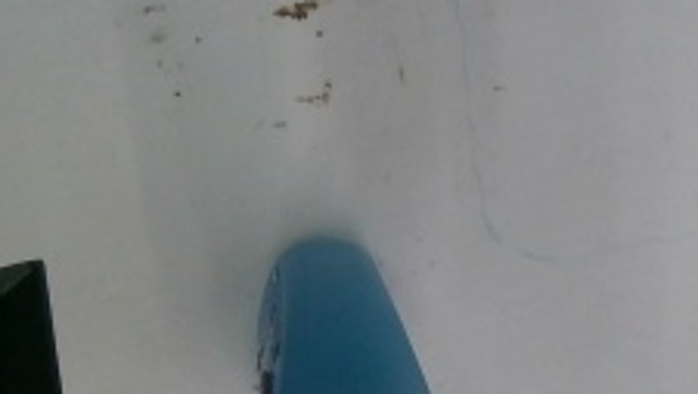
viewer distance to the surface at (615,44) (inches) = 10.8
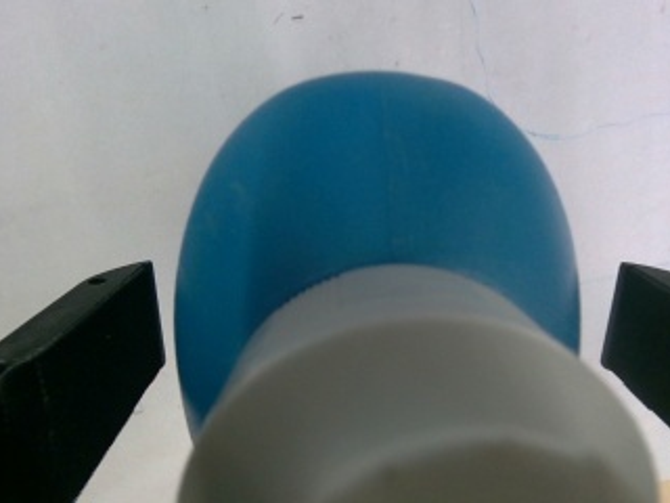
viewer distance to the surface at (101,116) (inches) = 8.0
